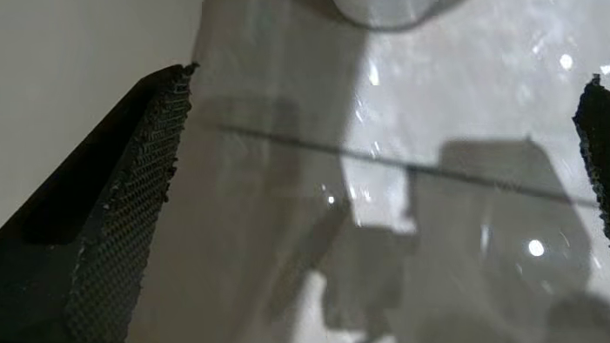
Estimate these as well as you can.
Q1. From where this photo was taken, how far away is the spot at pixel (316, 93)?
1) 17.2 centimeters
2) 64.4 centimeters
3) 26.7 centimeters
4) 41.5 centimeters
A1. 3) 26.7 centimeters

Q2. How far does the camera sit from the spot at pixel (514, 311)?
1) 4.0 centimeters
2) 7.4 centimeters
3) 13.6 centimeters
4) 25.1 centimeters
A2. 4) 25.1 centimeters

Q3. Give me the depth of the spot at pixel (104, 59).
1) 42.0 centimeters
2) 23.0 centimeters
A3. 2) 23.0 centimeters

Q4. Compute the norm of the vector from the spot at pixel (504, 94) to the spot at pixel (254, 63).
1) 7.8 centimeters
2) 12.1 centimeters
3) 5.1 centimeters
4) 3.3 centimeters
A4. 2) 12.1 centimeters

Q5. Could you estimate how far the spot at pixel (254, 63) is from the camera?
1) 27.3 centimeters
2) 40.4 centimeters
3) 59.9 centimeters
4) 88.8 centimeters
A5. 1) 27.3 centimeters

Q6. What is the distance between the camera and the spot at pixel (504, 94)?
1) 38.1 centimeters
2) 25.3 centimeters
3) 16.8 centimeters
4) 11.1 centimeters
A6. 2) 25.3 centimeters

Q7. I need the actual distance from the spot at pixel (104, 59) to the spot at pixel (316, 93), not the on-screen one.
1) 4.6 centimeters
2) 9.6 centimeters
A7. 2) 9.6 centimeters

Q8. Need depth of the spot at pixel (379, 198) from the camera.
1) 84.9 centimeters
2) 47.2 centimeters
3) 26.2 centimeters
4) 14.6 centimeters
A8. 3) 26.2 centimeters

